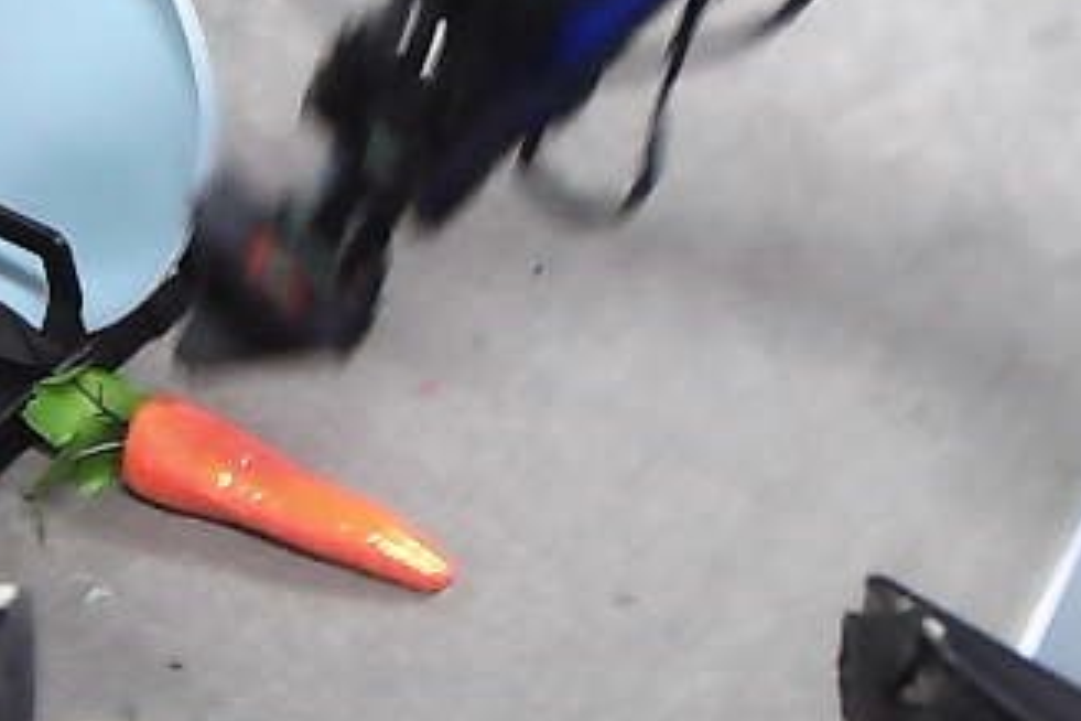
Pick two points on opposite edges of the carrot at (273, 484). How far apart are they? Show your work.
Physical size ≈ 16.5 cm
Endpoints: (26, 409), (412, 526)
Apparent size = √((412 − 26)² + (526 − 409)²) = 403 px
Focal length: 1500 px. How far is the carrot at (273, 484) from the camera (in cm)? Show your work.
Depth = focal length × physical size ÷ apparent size = 1500 × 16.5 ÷ 403 = 61.4 cm
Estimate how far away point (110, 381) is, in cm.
61.3
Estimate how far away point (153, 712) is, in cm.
53.2
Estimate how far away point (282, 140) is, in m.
0.768
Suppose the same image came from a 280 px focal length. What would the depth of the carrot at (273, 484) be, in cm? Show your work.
Depth = focal length × physical size ÷ apparent size = 280 × 16.5 ÷ 403 = 11.5 cm
